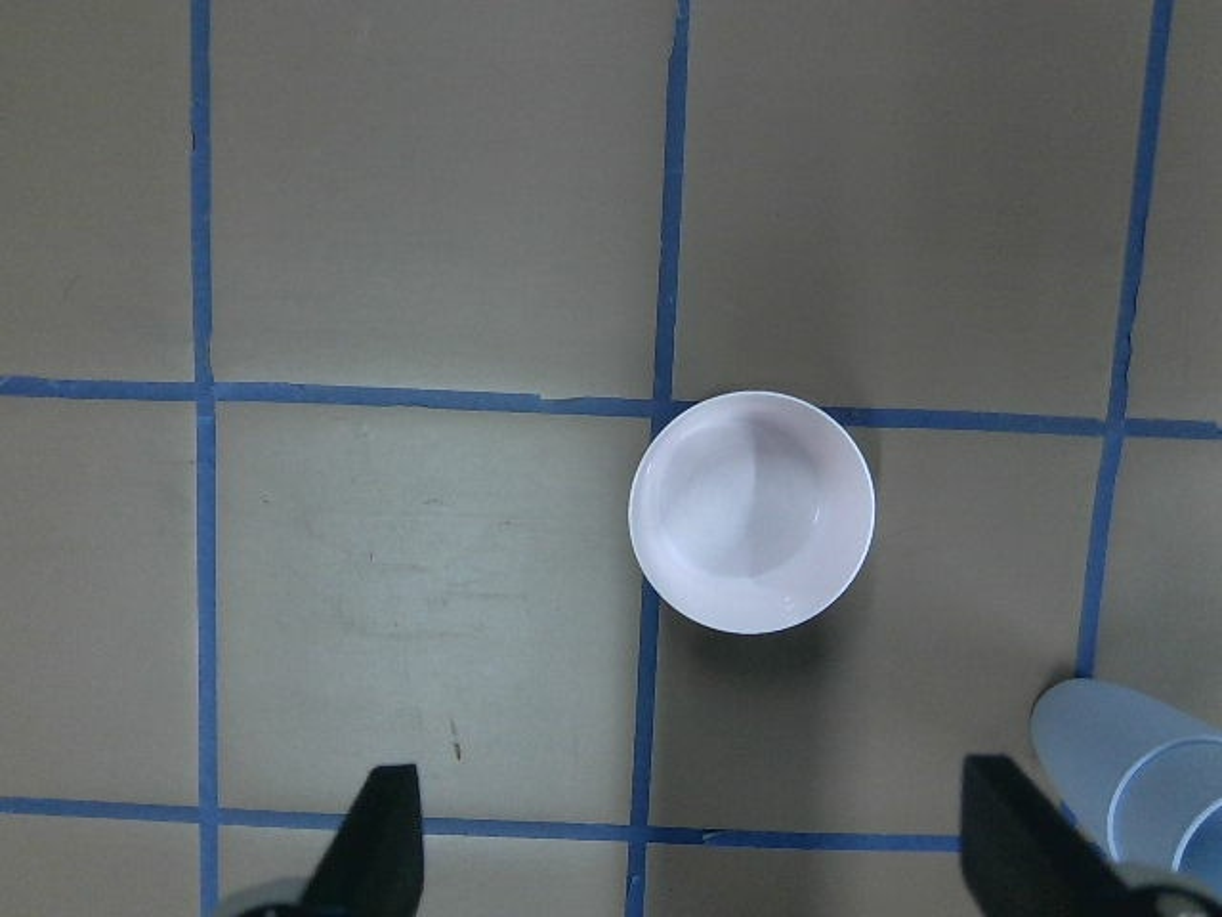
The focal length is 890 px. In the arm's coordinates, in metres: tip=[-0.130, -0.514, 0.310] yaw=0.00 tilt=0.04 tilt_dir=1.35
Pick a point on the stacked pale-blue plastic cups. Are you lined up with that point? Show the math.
Stacked pale-blue plastic cups: at (1146, 793)
Going straight down, the gripper lands at: (641, 534)
Error right in the image: about 0.212 m
Error up in the image: about -0.106 m
Image right, in the arm's axes = (cos(yaw), sin(yaw)) = (cos(0.00), sin(0.00)) = (1.000, 0.000)
Image up, in the arm's axes = (-sin(yaw), cos(yaw)) = (0.000, 1.000)
Move = error right * image right + error up * image up = 0.212 * (1.000, 0.000) + (-0.106) * (0.000, 1.000) = (0.212, -0.106) m
Goal = tip + move = (-0.130, -0.514) + (0.212, -0.106) = (0.082, -0.620) m
Distance to move = sqrt(0.212^2 + (-0.106)^2) = 0.237 m
Lined up (within 0.02 m)? 0.237 >= 0.02, so no
